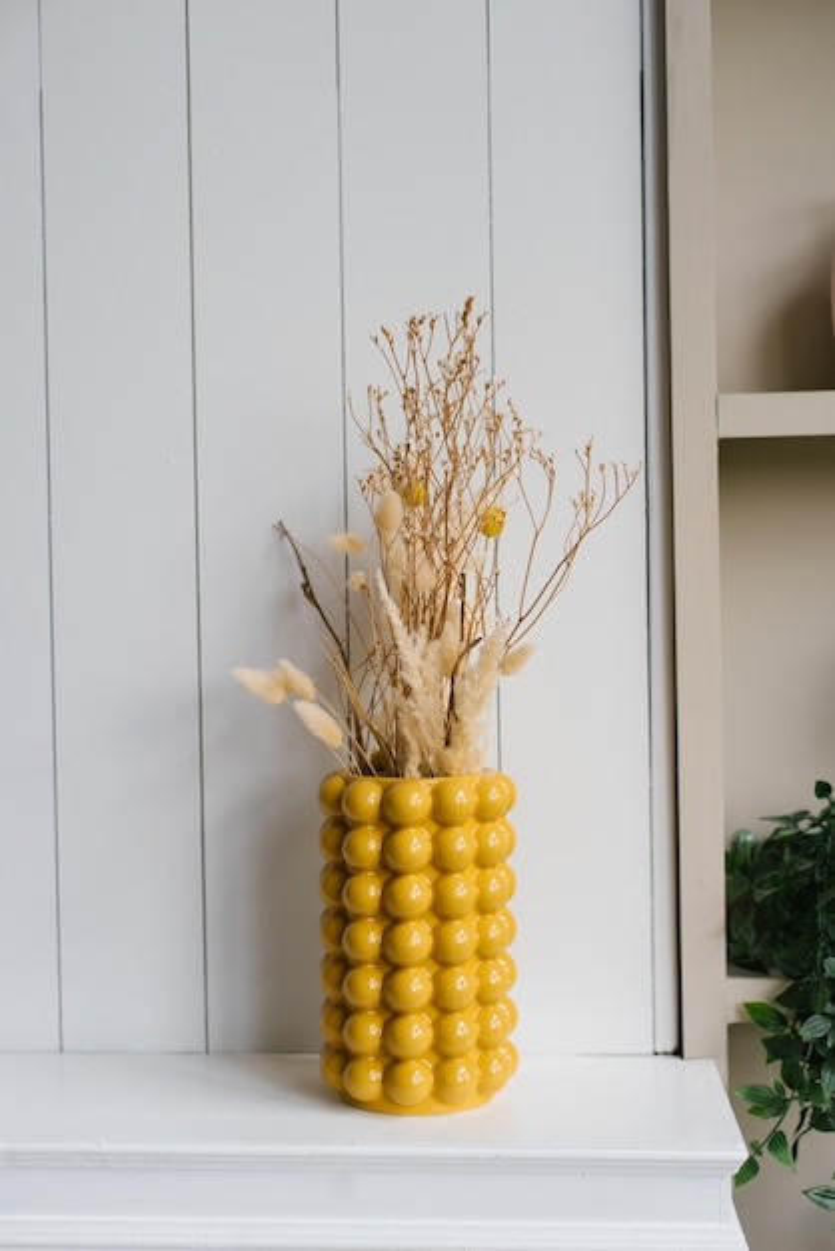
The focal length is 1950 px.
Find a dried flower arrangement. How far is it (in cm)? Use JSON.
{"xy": [434, 562], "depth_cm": 121.9}
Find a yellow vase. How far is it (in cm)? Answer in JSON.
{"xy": [416, 942], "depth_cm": 117.4}
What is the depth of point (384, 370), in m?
1.306
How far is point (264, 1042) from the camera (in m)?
1.316
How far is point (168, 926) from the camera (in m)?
1.320
